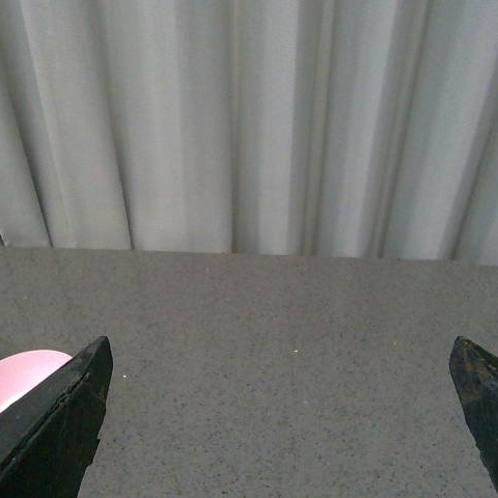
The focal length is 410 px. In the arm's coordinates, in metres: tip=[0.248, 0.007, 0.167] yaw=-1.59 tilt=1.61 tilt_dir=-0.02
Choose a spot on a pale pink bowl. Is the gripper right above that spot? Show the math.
Pale pink bowl: at (14, 376)
Where the gripper would land: below the picture
Offset right in the picture ~ -0.252 m
Offset up in the picture ~ 0.245 m
Picture right, in the arm's axes = (cos(yaw), sin(yaw)) = (cos(-1.59), sin(-1.59)) = (-0.019, -1.000)
Picture up, in the arm's axes = (-sin(yaw), cos(yaw)) = (1.000, -0.019)
Move = offset right * picture right + offset up * picture up = -0.252 * (-0.019, -1.000) + 0.245 * (1.000, -0.019) = (0.250, 0.247) m
Goal = tip + move = (0.248, 0.007) + (0.250, 0.247) = (0.498, 0.254) m
Distance to move = sqrt(0.250**2 + 0.247**2) = 0.351 m
Lined up (within 0.02 m)? 0.351 >= 0.02, so no
